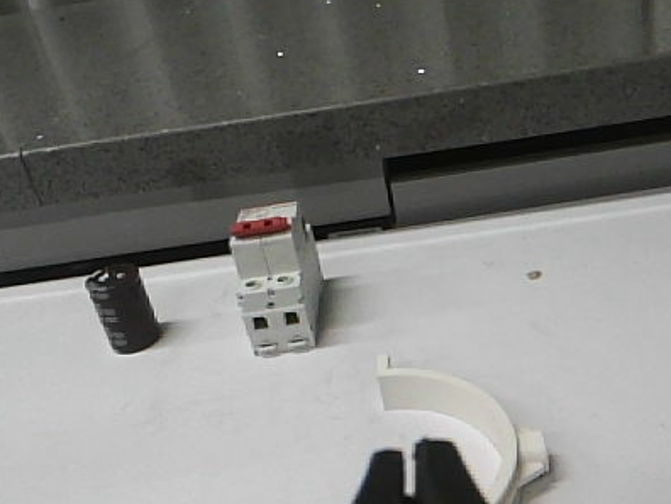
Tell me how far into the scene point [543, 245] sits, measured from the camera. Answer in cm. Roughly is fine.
Approx. 52 centimetres
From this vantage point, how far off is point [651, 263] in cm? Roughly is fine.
Approx. 48 centimetres
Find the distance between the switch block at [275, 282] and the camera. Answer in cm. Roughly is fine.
Approx. 46 centimetres
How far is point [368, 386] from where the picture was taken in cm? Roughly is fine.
Approx. 43 centimetres
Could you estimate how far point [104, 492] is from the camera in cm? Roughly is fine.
Approx. 40 centimetres
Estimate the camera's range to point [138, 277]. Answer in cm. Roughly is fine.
Approx. 50 centimetres
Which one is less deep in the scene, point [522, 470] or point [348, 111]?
Point [522, 470]
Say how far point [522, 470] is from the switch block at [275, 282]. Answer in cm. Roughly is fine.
Approx. 18 centimetres
